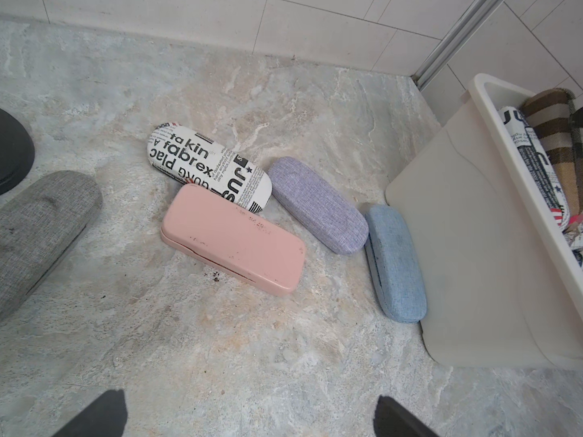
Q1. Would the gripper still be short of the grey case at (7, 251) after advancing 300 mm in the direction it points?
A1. No

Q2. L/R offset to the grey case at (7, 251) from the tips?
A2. 201 mm to the left

